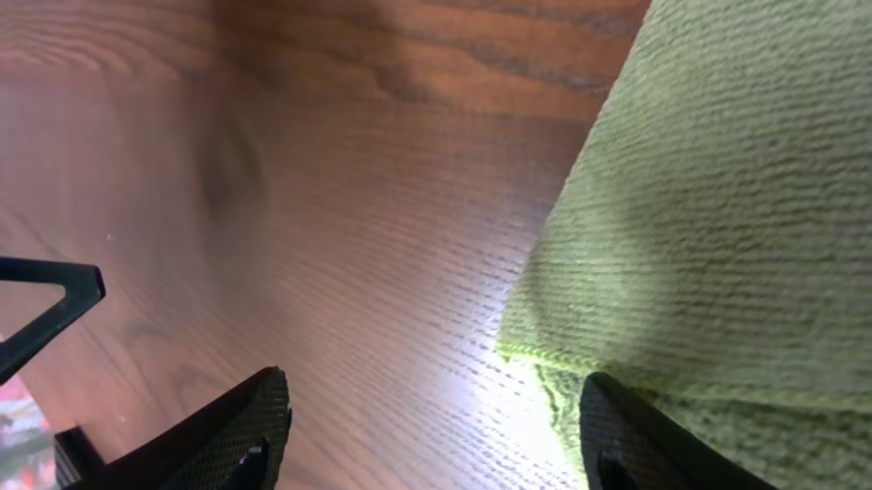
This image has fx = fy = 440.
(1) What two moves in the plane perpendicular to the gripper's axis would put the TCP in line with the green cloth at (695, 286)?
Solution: It's 2.4 inches to the right and 0.8 inches up.
